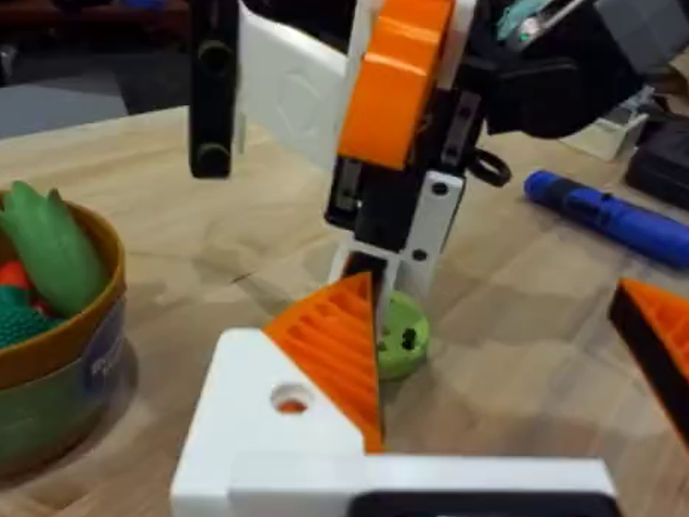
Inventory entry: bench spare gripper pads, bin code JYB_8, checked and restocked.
Camera-to-point at 213,82 range? Round it. Say it as you would aloud. Answer: Twenty-four centimetres
Which one's further back, the spot at 175,244 or the spot at 404,333? Answer: The spot at 175,244
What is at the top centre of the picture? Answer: It is part of a robot arm with white, black and orange pieces.
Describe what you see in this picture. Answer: A white, black and orange robot arm reaches down to a small green object on a light wooden table, with a bowl of toy-like produce on the left, a blue object on the right, and a gripper with orange ridged fingers in the foreground.
What distance separates the spot at 591,370 from the camera? Round it. Say it as you would aloud. Answer: Forty centimetres
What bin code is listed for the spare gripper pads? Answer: JYB_8
Which one is more distant from the lens: the spot at 585,66 or the spot at 404,330? Answer: The spot at 404,330
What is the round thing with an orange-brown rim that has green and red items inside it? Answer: A bowl
